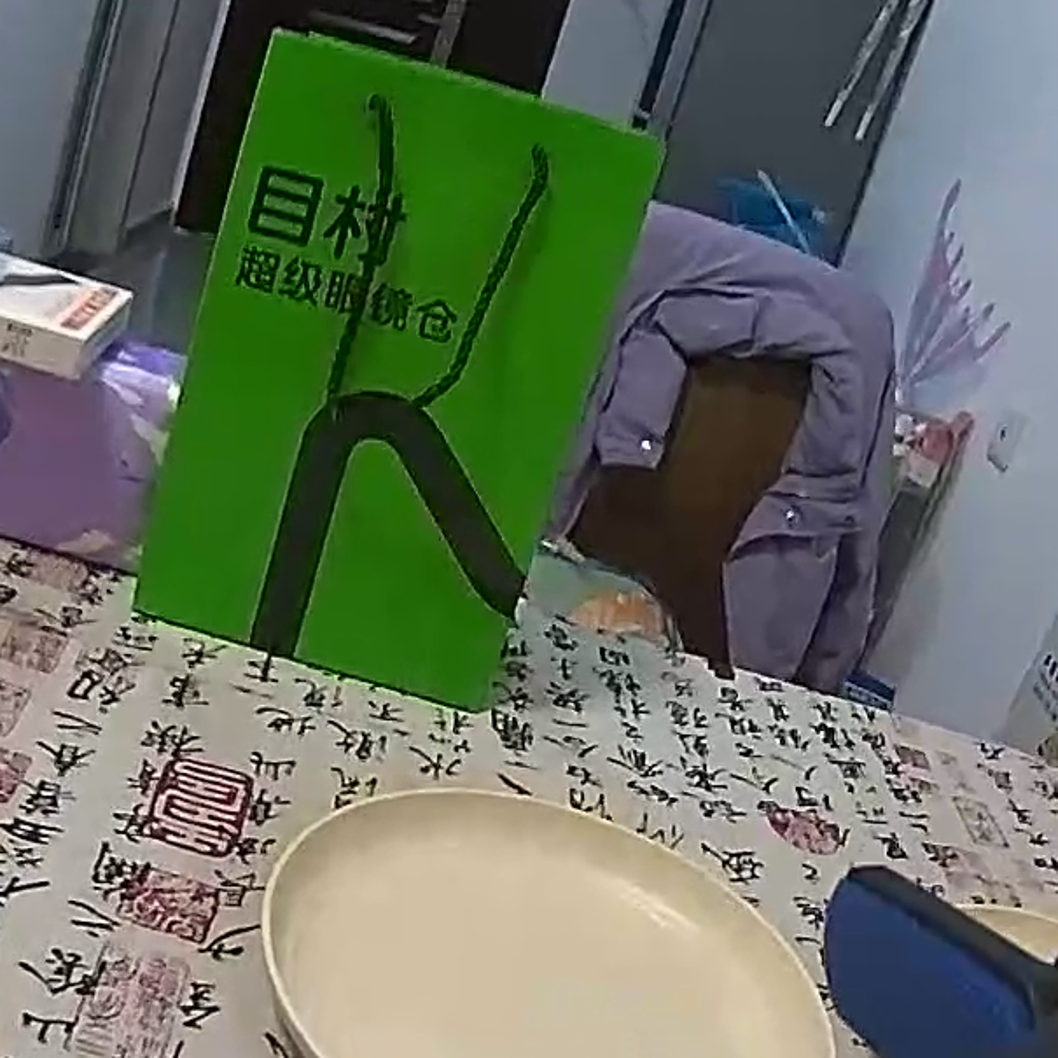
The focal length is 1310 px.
Does the green bag at x=422, y=249 come in wider than 20 centimeters?

no

Considering only the image's vertical axis, to reach the cream plate at x=471, y=960, which way does the green bag at x=422, y=249 need to move?

down

